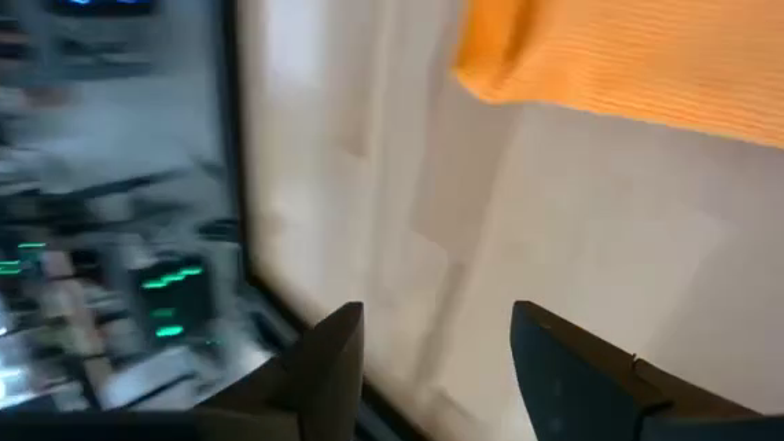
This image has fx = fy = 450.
EE-frame vertical error the orange cloth at x=710, y=66	Up by 6.3 cm.
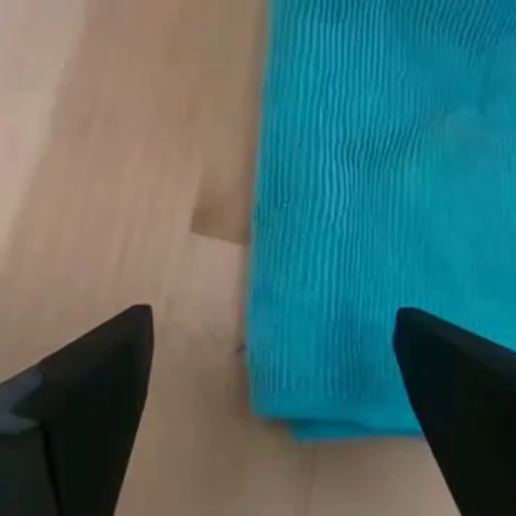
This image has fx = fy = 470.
EE-frame vertical error the turquoise towel at x=472, y=179	Up by 2.8 cm.
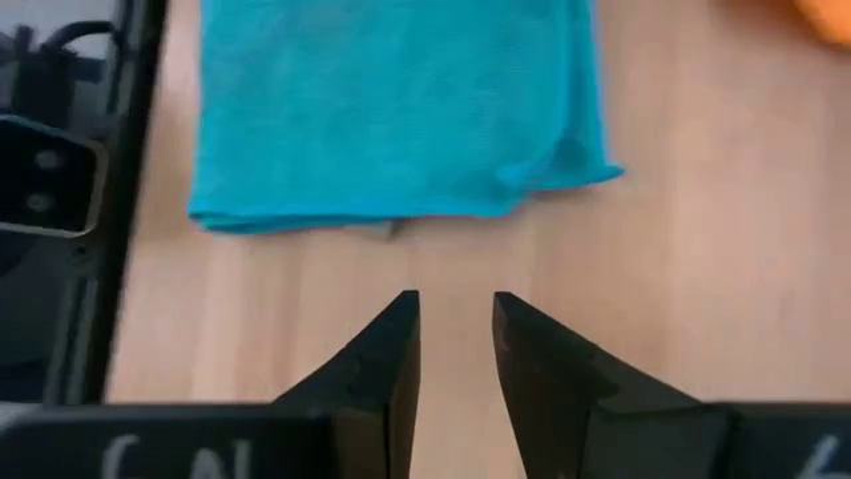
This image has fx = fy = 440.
EE-frame vertical error the turquoise towel at x=396, y=108	Up by 4.4 cm.
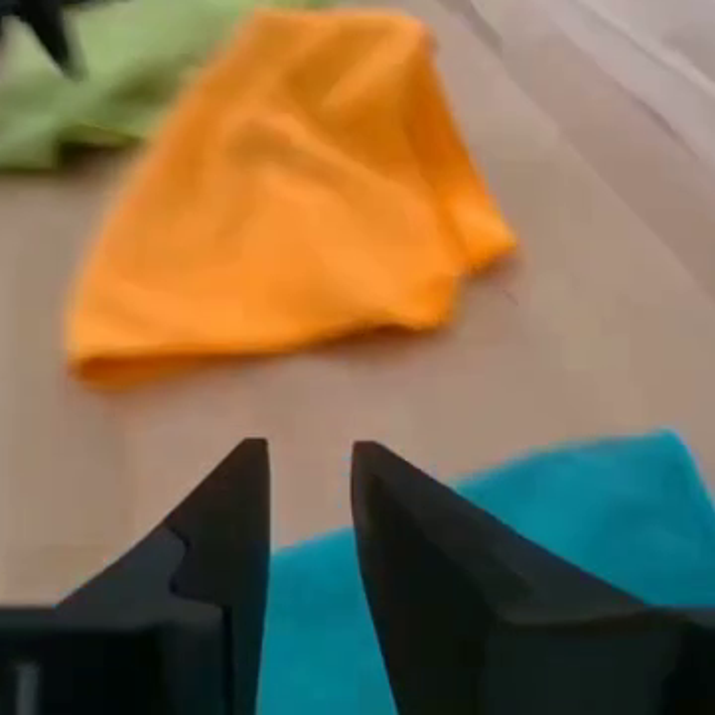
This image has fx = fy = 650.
EE-frame vertical error the turquoise towel at x=604, y=499	Down by 4.8 cm.
